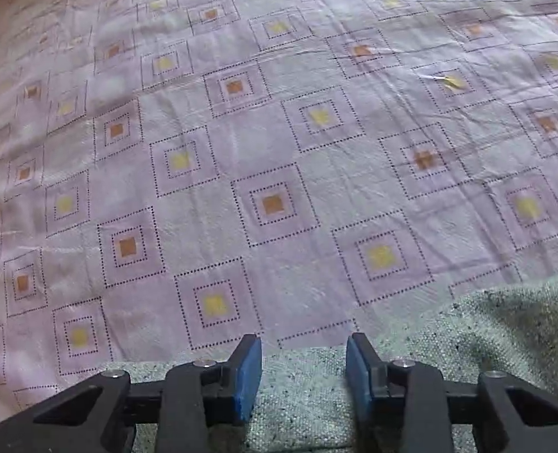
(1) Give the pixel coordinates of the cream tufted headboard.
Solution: I can't spot any cream tufted headboard.
